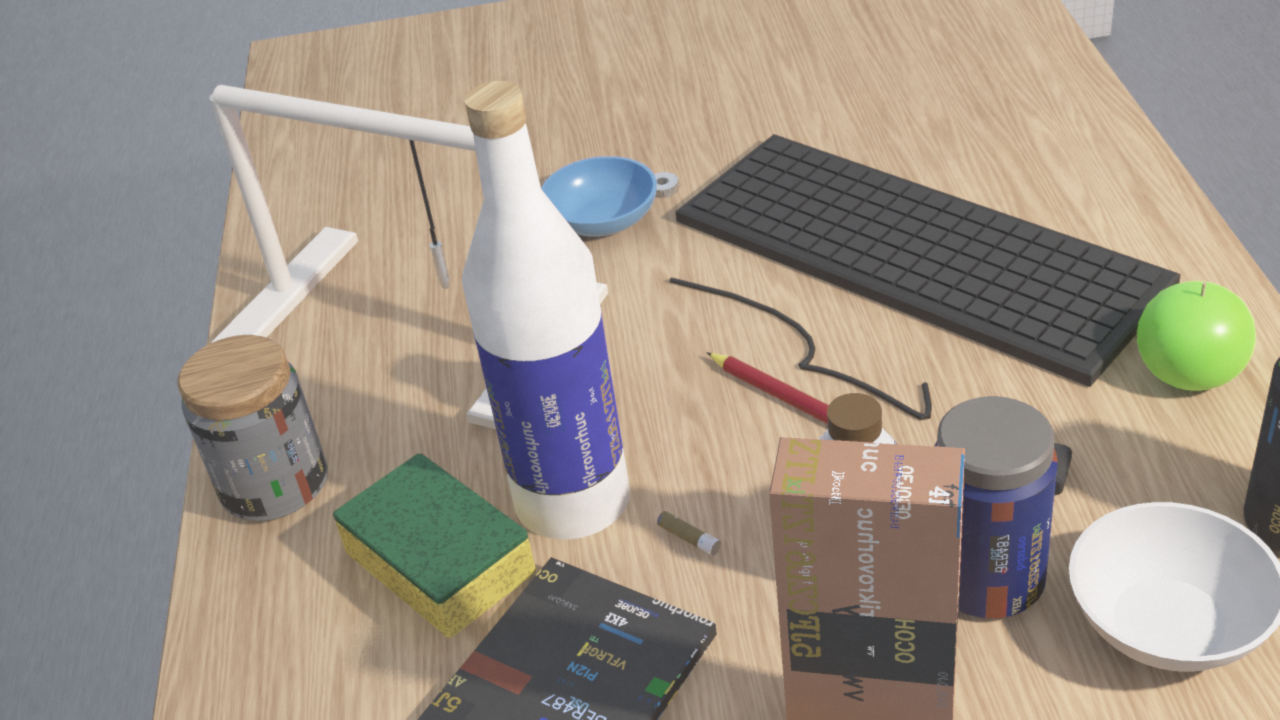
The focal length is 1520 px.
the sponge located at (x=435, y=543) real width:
78 millimeters
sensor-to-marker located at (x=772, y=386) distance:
1034 millimeters
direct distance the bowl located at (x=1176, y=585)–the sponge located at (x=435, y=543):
436 millimeters
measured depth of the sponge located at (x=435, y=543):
919 millimeters
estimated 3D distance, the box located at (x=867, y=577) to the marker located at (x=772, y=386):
330 millimeters
